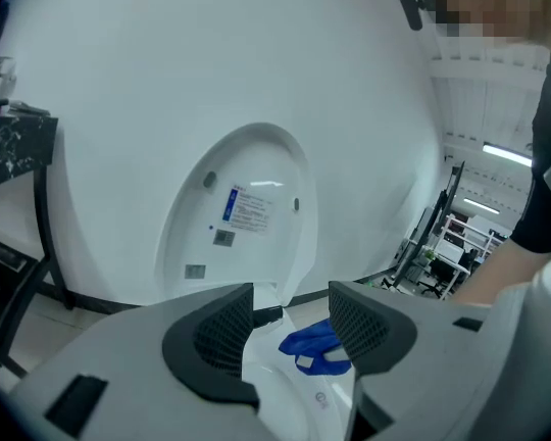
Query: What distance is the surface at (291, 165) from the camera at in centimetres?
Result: 44.4 centimeters.
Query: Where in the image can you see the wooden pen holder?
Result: This image doesn't seem to have a wooden pen holder in it.
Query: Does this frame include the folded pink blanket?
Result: No.
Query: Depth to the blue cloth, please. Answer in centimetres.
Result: 27.3 centimeters.
